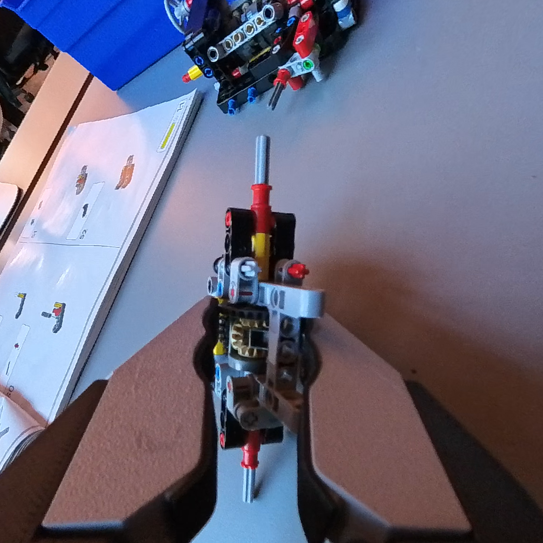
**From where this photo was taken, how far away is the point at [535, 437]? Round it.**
11 centimeters

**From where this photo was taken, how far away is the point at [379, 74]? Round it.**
22 centimeters

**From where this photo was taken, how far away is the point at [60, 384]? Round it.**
24 centimeters

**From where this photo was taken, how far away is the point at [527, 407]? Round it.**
12 centimeters

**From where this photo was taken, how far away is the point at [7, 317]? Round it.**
32 centimeters

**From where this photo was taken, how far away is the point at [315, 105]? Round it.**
24 centimeters

